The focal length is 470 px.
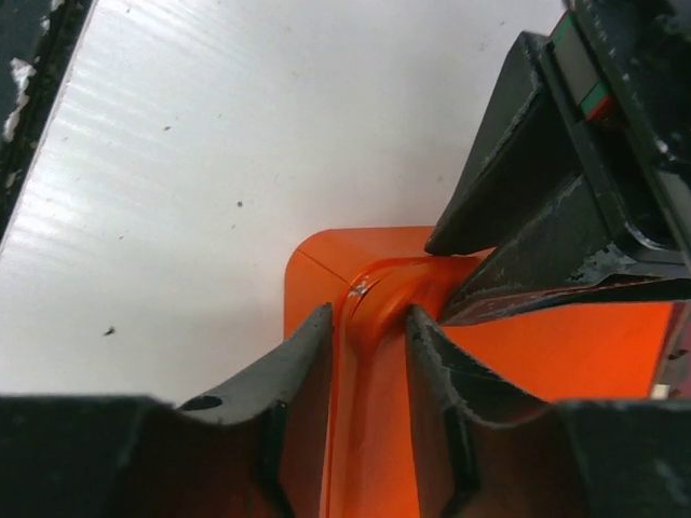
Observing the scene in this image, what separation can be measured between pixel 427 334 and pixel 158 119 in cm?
12.1

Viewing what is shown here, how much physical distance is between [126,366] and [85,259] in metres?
0.044

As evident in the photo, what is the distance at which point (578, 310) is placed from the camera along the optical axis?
0.193m

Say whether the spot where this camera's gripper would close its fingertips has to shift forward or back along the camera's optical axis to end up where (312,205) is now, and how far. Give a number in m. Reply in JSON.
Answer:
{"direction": "forward", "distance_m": 0.049}

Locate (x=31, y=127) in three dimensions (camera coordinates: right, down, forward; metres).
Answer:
(-0.099, -0.041, 0.152)

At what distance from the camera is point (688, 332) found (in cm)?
34.0

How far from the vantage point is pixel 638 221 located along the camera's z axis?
82 millimetres

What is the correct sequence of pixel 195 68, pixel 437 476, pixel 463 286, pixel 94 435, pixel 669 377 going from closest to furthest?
pixel 94 435
pixel 437 476
pixel 463 286
pixel 195 68
pixel 669 377

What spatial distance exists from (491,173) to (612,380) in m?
0.153

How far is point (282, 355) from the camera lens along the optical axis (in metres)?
0.101

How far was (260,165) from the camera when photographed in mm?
186

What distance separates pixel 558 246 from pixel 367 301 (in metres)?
0.062

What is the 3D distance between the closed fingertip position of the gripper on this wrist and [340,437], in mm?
42

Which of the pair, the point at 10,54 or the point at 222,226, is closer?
the point at 10,54

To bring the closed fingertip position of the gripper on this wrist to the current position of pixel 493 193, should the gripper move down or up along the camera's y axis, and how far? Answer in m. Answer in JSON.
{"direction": "up", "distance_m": 0.037}

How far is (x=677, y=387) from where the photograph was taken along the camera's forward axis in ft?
1.222

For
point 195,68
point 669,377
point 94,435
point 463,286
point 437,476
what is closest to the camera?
point 94,435

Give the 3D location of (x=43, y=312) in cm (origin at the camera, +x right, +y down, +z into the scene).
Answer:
(-10.4, 1.9, 16.7)

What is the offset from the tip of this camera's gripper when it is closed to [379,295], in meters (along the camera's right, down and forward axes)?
(0.003, -0.006, -0.006)

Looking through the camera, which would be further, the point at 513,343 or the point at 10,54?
the point at 513,343

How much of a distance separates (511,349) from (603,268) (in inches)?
3.82

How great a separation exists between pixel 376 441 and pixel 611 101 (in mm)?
120

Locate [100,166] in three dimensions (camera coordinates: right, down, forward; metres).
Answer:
(-0.083, -0.031, 0.163)

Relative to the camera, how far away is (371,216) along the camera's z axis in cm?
21.2

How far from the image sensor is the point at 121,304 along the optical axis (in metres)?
0.177

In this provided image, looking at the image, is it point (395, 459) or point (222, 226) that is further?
point (222, 226)

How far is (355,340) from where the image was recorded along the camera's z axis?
14.3 cm
